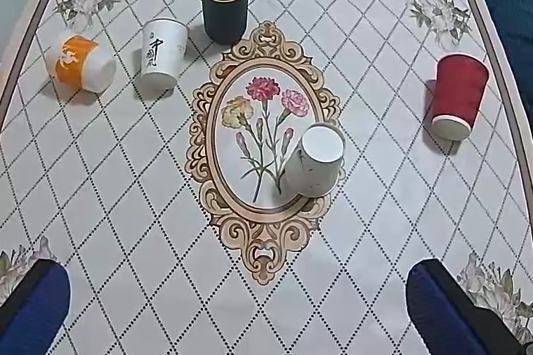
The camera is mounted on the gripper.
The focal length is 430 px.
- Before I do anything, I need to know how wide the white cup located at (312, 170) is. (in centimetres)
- 6.5 centimetres
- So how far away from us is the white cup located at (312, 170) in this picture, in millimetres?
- 519 millimetres
